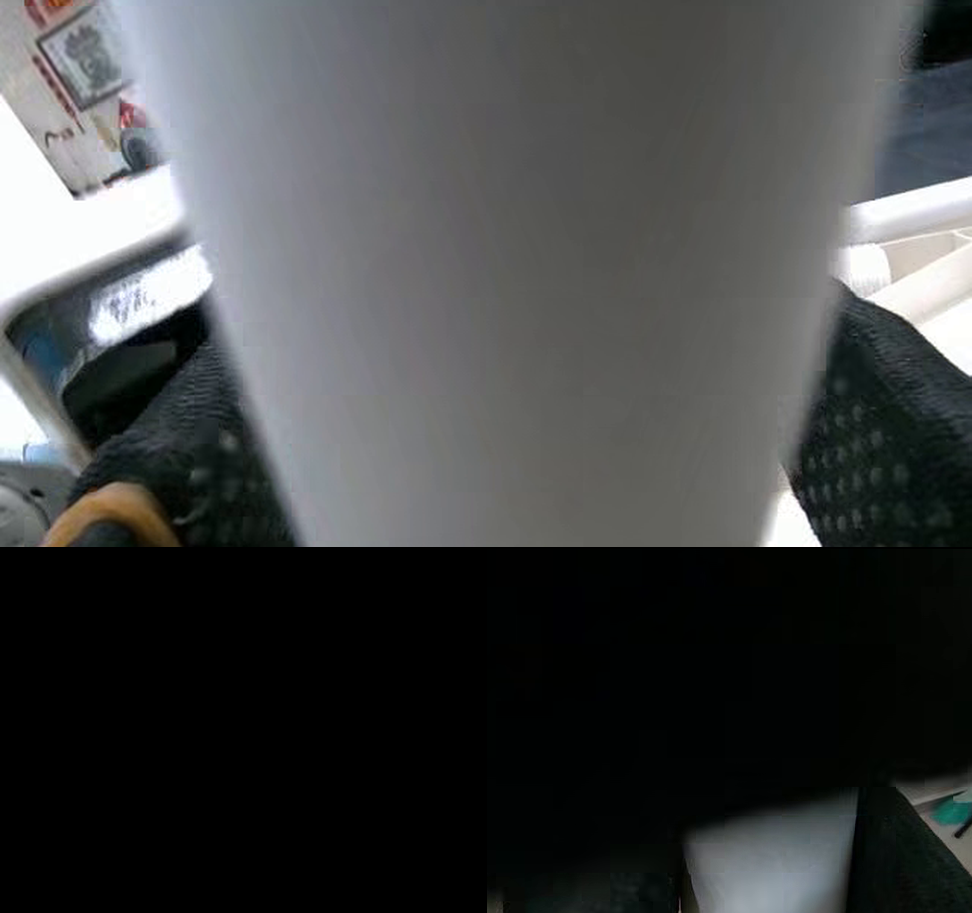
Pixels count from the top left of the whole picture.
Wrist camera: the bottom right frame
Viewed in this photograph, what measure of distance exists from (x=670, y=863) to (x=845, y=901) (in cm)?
3.8

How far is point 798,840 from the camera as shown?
0.069 m

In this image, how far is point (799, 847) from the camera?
0.069 meters

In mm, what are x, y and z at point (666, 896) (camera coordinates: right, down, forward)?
(-12, 31, 66)

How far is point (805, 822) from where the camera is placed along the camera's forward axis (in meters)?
0.069

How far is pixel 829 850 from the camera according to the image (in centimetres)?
7.0

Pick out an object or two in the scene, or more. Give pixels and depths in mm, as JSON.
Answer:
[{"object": "leg", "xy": [769, 878], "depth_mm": 70}]

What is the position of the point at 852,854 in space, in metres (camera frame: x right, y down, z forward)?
(0.025, 0.025, 0.073)

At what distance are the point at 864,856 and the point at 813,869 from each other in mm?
12

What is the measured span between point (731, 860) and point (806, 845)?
0.049 ft

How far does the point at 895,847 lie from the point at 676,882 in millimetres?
43

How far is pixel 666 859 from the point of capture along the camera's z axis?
0.071 m

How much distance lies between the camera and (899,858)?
0.065 meters

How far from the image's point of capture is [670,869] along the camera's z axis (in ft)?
0.232

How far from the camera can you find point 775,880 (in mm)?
70
